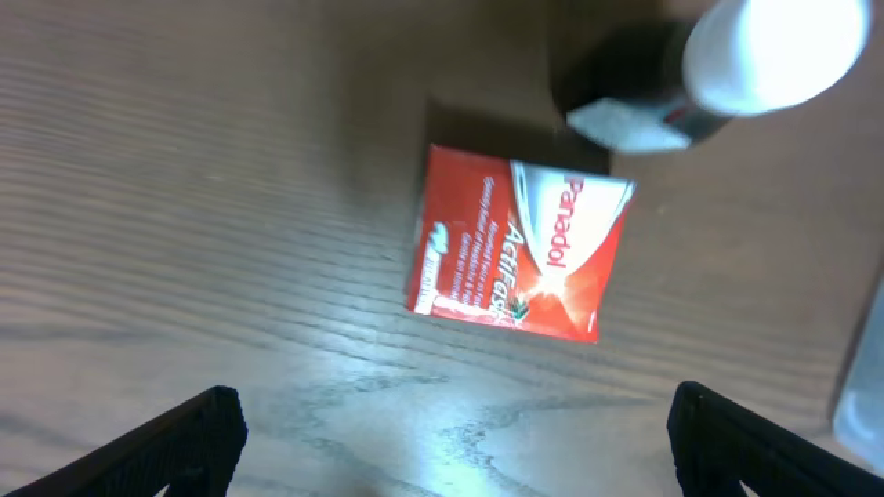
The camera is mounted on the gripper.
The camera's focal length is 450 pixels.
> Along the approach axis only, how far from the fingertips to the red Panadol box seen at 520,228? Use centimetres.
Along the tool axis, the red Panadol box seen at 520,228 sits beyond the tool tip by 10 centimetres.
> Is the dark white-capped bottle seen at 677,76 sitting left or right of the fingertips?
Relative to the end effector, the dark white-capped bottle seen at 677,76 falls on the right.
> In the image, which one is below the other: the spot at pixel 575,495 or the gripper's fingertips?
The spot at pixel 575,495 appears below the gripper's fingertips in the image.
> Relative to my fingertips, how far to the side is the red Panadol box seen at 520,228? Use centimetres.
Measured sideways from the fingers, the position of the red Panadol box seen at 520,228 is 3 centimetres to the right.
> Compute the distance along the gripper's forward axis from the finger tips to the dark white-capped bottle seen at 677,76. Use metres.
Along the tool axis, the dark white-capped bottle seen at 677,76 sits beyond the tool tip by 0.06 metres.
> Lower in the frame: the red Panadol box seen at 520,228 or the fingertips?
In the frame, the fingertips appear lower than the red Panadol box seen at 520,228.
